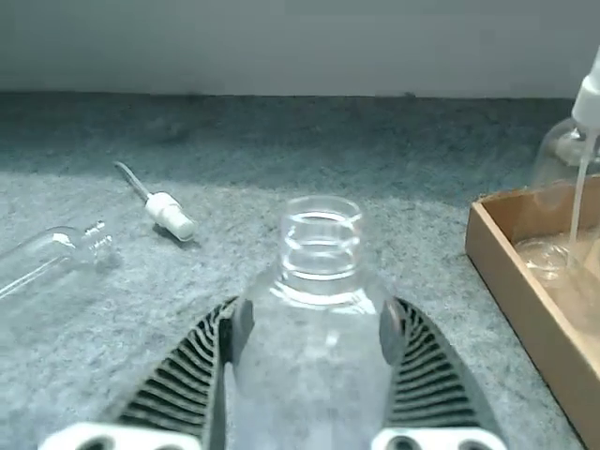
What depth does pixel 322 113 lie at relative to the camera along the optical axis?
0.447 meters

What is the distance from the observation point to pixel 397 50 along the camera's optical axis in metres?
0.425

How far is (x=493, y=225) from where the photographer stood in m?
0.249

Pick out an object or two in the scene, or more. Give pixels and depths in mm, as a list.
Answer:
- pale wall (281, 37): 441 mm

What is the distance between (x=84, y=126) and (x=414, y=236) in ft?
1.283

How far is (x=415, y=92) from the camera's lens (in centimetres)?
45.0

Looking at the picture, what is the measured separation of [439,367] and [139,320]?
22.9 centimetres

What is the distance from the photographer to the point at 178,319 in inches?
10.66

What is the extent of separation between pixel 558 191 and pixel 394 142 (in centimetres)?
18.3

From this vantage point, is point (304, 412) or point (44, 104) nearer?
point (304, 412)

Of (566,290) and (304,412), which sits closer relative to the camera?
(304,412)

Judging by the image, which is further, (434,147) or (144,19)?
(144,19)

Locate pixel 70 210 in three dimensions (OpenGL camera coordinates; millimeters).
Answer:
(-208, 13, -366)

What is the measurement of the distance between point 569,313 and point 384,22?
1.008 feet

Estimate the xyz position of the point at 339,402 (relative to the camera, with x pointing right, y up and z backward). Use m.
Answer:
(0.007, -0.042, -0.099)

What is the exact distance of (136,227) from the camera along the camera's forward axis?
0.341m

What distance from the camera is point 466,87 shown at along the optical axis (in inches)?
17.18

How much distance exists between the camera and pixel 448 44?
411 millimetres
